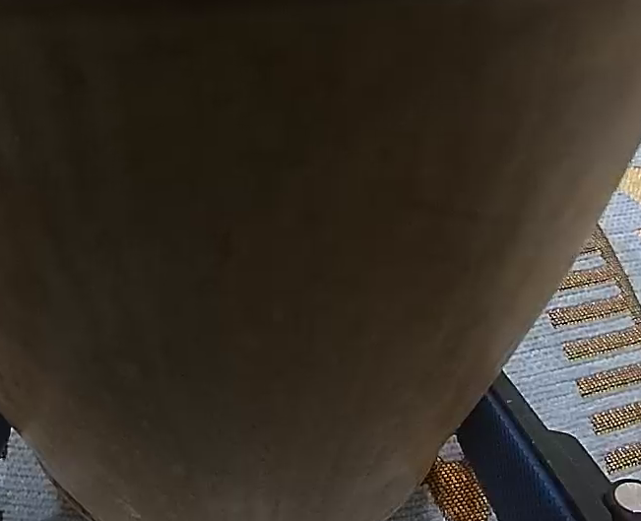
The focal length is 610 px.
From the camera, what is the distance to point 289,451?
67mm

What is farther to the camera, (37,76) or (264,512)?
(264,512)

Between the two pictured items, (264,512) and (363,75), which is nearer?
(363,75)

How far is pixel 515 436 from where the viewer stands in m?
0.095

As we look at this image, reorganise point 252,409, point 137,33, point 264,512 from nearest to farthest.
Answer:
point 137,33 → point 252,409 → point 264,512

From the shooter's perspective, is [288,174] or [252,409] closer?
[288,174]

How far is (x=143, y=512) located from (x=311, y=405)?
0.042 m

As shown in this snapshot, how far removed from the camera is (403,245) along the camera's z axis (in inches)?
1.75

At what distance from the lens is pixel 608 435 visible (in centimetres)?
13.9

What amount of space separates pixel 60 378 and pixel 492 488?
3.14 inches

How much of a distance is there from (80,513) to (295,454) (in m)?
0.075

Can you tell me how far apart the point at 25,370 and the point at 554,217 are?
5.3 centimetres

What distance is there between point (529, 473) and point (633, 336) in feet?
0.294

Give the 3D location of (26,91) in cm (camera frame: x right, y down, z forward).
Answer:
(-1.7, -1.0, 3.1)

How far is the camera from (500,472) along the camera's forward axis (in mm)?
99

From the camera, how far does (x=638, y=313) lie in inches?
6.39

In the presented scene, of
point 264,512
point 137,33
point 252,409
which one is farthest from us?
point 264,512

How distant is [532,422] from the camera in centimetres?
9.7

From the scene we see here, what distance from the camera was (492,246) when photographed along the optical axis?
0.049m

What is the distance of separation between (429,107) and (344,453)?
0.159 ft

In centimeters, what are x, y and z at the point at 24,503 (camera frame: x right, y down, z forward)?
(-6.3, 5.5, 11.5)

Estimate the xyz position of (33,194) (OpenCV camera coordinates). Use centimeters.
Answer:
(-1.9, -0.4, 3.7)

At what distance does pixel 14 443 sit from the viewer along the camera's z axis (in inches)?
4.83
